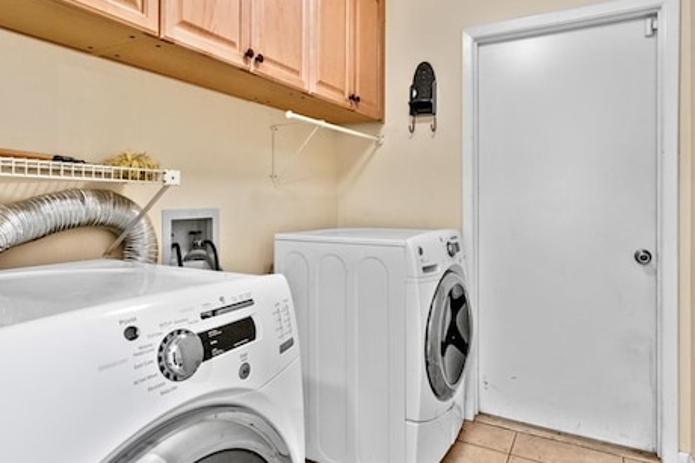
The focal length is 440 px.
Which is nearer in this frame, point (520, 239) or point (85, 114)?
point (85, 114)

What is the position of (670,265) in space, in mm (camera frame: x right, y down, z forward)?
(1388, 144, 1933)

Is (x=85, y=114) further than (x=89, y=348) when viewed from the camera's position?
Yes

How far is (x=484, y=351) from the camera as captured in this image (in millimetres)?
2367

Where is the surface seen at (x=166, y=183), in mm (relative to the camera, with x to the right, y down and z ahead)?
(-529, -141, 1261)

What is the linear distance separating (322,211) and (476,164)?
2.91 ft

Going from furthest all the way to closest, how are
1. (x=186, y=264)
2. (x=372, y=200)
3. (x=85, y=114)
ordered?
(x=372, y=200)
(x=186, y=264)
(x=85, y=114)

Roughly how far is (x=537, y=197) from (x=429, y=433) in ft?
4.08

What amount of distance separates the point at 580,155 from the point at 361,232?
43.6 inches

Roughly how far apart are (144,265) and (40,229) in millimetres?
265

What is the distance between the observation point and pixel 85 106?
4.30ft

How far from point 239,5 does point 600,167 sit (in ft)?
5.69

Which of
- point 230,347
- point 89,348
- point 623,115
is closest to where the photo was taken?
point 89,348

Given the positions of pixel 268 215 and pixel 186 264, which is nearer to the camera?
pixel 186 264

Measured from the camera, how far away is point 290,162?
88.3 inches

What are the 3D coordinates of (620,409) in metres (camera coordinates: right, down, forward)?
(1.27, 0.83, 2.10)

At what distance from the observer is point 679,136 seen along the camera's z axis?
190 cm

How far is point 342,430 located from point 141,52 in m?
1.55

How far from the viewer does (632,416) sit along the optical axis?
6.84ft

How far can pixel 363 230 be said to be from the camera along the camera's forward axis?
2.22 metres

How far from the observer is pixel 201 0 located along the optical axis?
1266mm

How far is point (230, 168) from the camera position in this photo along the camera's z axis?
188cm

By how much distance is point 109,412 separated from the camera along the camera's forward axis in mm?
608
